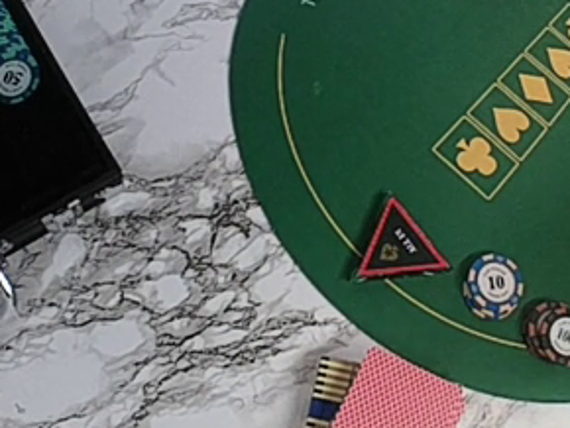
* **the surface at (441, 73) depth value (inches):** 19.6
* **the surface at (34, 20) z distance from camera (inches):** 17.7
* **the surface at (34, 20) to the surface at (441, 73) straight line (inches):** 12.3
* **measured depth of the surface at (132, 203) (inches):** 17.0
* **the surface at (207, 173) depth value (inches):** 17.6
